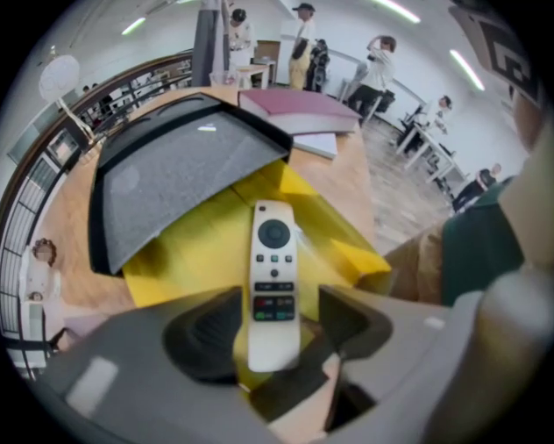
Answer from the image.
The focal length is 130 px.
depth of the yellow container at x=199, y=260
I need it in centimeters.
13.4 cm or so.
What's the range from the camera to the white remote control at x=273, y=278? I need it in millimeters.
Roughly 124 mm.
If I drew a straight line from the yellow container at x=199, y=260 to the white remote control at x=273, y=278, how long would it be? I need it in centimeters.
I'd say 8.5 cm.
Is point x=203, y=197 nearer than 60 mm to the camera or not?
no
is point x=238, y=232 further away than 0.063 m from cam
yes
